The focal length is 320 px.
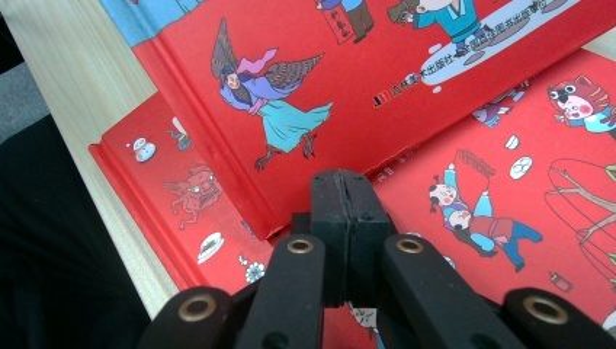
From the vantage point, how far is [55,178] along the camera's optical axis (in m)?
0.25

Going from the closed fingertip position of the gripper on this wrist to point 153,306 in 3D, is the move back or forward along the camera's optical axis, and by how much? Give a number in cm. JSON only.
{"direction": "forward", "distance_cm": 1.9}

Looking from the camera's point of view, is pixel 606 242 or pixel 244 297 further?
pixel 606 242

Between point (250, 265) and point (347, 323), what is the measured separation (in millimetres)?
38

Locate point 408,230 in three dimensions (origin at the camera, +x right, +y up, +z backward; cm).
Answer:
(3.4, -1.9, -10.5)

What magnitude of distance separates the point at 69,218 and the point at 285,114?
217mm

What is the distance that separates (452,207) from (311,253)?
0.06m

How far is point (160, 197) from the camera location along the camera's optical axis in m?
0.13

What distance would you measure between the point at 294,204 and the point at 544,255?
77mm

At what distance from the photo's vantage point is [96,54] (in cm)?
22.4

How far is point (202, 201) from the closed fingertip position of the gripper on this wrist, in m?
0.05

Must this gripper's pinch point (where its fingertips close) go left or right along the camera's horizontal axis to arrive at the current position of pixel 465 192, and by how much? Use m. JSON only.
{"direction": "right", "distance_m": 0.045}

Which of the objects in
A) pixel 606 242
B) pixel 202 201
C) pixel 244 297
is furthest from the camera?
pixel 202 201

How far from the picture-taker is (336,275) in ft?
0.24

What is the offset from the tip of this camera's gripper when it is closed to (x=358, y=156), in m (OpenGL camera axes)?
(0.009, 0.013, 0.000)

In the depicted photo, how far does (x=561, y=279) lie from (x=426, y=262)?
61 mm

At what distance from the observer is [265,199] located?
0.319ft

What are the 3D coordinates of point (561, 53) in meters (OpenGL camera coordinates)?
(0.094, 0.044, -0.115)

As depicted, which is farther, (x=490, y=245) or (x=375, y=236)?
(x=490, y=245)

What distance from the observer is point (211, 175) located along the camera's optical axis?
5.07 inches

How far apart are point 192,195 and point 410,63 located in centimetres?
9.6

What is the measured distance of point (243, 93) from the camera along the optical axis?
4.08 inches

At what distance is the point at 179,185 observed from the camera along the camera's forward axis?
13.0cm

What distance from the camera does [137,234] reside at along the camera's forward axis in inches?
5.82

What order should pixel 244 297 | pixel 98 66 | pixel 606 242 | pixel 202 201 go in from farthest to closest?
pixel 98 66 → pixel 202 201 → pixel 606 242 → pixel 244 297

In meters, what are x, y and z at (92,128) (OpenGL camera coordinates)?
(-0.131, 0.027, -0.191)

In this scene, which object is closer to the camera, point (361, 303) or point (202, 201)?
point (361, 303)
